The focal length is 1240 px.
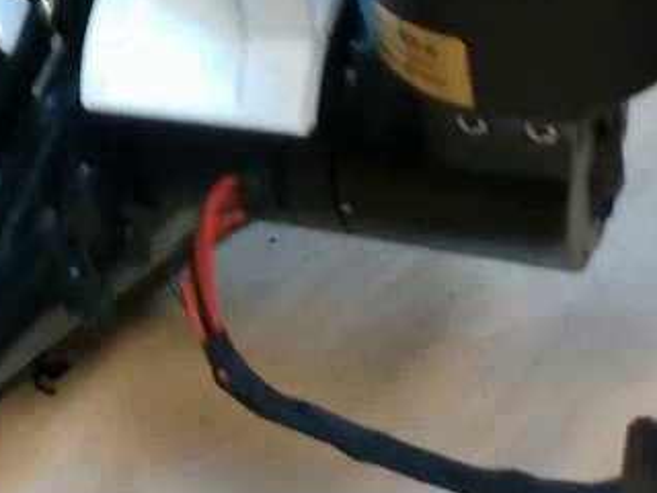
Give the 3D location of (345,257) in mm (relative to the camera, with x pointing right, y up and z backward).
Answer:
(6, -4, -431)

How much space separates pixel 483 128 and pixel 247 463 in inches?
7.11

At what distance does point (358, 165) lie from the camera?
0.804 feet

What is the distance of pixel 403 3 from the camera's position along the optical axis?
202 mm

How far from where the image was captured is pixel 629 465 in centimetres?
11.9

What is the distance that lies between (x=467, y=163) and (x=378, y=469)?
165 millimetres

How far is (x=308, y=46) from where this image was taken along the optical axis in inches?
9.20

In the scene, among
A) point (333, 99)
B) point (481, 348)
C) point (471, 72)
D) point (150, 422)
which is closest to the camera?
point (471, 72)

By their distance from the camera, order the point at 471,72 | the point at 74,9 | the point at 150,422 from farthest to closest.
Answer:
the point at 150,422, the point at 74,9, the point at 471,72

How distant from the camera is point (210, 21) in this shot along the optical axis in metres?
0.245

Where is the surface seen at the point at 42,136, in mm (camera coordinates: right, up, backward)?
(-58, 22, -250)

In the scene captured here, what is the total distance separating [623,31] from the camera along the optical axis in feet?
0.642

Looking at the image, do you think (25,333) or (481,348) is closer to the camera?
(25,333)

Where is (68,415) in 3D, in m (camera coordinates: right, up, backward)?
(-0.080, -0.053, -0.379)

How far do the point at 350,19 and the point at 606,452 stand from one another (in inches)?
8.11

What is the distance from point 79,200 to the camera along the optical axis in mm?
257

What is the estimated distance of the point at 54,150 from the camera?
0.250m

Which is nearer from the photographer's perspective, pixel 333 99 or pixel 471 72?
pixel 471 72

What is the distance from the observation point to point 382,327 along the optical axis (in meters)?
0.415

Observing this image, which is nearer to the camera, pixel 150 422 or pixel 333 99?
pixel 333 99

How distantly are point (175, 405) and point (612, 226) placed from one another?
0.172 metres

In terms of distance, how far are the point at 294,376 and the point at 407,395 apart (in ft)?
0.119

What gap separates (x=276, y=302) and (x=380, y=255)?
43 mm
